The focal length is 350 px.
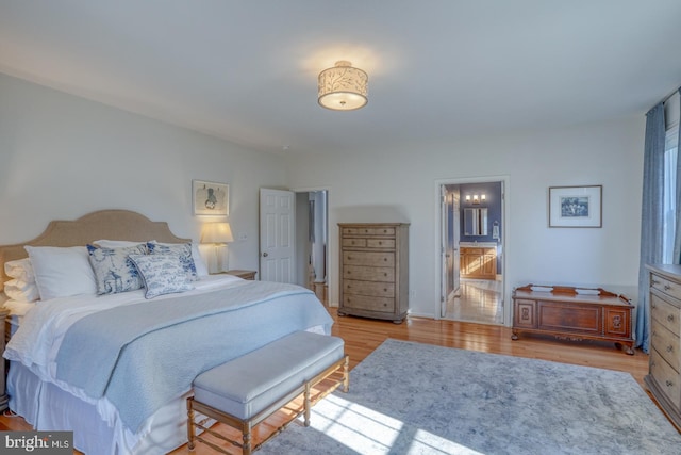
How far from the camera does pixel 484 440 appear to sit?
82.8 inches

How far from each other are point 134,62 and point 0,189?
149 cm

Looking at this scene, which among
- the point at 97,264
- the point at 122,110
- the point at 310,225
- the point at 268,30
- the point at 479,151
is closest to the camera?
the point at 268,30

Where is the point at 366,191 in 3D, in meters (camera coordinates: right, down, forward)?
(0.41, -0.56, 5.38)

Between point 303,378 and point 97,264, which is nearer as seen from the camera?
point 303,378

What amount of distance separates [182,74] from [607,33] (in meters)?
2.95

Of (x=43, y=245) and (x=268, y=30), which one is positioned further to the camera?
(x=43, y=245)

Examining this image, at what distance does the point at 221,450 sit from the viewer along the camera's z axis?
179 centimetres

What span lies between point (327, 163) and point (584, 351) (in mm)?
4164

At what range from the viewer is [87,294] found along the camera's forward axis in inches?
106

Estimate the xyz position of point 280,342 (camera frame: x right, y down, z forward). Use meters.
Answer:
(-0.44, 0.84, 2.53)

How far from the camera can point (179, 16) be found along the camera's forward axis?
6.48 ft

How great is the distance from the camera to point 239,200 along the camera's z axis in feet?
16.4

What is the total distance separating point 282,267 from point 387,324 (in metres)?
1.95

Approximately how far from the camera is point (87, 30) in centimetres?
211

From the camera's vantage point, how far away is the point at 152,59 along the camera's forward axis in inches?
97.3

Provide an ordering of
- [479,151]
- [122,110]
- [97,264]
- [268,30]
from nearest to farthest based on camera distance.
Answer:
1. [268,30]
2. [97,264]
3. [122,110]
4. [479,151]

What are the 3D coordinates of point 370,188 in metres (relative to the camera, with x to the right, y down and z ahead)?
(0.47, -0.61, 5.34)

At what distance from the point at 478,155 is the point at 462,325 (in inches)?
90.0

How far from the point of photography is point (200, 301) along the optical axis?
8.38 ft

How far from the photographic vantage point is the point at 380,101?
3.32m

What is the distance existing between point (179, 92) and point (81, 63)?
71cm

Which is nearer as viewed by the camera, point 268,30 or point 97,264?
point 268,30
